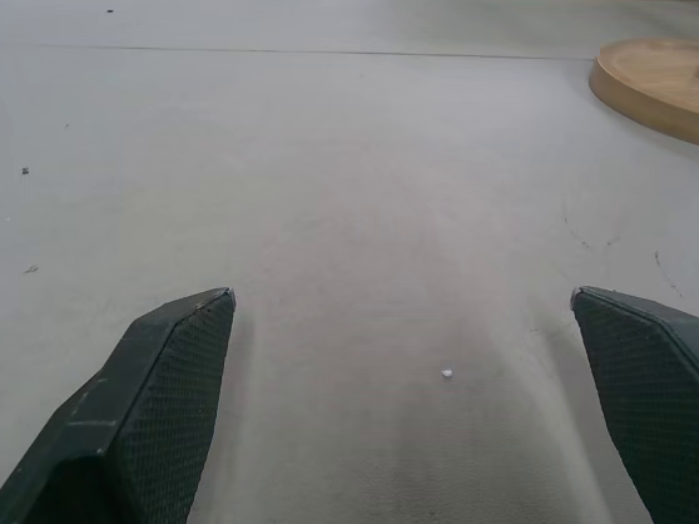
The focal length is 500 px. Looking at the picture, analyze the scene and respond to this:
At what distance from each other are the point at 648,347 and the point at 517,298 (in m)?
0.055

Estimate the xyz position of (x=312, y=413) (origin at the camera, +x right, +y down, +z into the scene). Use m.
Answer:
(-0.008, 0.031, 0.102)

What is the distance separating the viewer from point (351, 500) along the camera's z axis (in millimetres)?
88

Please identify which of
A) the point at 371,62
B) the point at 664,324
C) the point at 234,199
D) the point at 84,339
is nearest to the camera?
the point at 664,324

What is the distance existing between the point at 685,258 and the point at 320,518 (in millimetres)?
128

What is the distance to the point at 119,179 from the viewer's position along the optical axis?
166 millimetres

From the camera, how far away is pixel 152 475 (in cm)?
6.2

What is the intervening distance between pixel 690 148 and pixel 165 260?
21.1 centimetres

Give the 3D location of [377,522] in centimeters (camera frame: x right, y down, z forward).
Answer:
(0.5, 4.6, 8.6)

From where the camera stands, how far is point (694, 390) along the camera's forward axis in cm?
6.2

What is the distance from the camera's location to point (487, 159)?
185 millimetres

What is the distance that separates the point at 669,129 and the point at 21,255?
0.246 meters

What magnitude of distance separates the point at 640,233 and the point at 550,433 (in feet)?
0.281

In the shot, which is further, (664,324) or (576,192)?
(576,192)

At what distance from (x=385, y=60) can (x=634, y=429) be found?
0.228m

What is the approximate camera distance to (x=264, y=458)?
0.094 m

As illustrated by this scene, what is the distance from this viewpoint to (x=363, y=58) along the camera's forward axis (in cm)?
26.1

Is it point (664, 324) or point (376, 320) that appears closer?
point (664, 324)

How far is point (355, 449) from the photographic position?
3.78 inches

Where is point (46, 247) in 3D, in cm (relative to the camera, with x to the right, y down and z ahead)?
(-8.5, -0.4, 14.0)

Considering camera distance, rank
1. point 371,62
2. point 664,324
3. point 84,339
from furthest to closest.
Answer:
1. point 371,62
2. point 84,339
3. point 664,324

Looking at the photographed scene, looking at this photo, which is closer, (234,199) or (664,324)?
(664,324)

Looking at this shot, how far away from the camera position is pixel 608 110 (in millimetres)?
227
